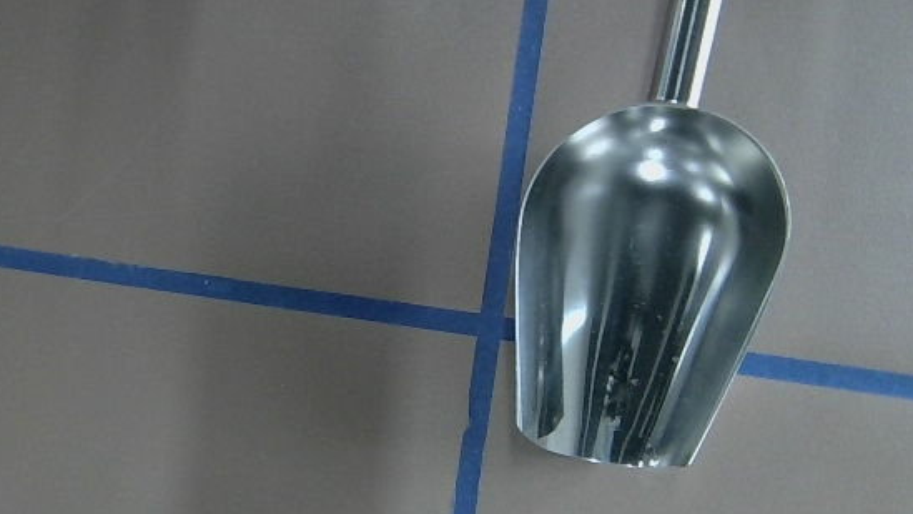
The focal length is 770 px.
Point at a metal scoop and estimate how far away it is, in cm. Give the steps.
Position in the image: (656, 217)
Edges: (584, 126), (786, 202)
Apparent span = sqrt((786 - 584)^2 + (202 - 126)^2) = 216 px
Real span: about 7.8 cm
Distance from the camera = focal length * real span / apparent span = 770 * 7.8 / 216 = 27.8 cm
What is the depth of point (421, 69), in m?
0.34
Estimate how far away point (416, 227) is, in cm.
33.5
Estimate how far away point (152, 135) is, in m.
0.35
